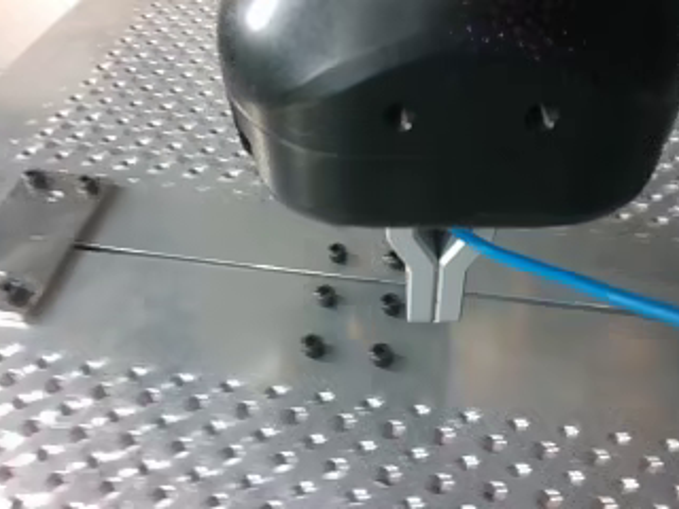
**As seen in the photo, which lies farther from the camera: the point at column 136, row 81 or the point at column 117, row 471?**
the point at column 136, row 81

**Please report the distance between the lens and the point at column 537, row 384. A rough figure will do.**
269 mm

**Camera distance of the point at column 209, row 200? A rough figure will do.**
360 mm

**Which is closer: the point at column 160, row 247, the point at column 119, row 486?**
the point at column 119, row 486

**Quick check: how far is the point at column 117, row 471 from the point at column 136, row 81? A rough figure will do.**
293 mm

**How far off is the point at column 119, row 486 from the point at column 537, row 384? A rough figure will do.**
170 mm

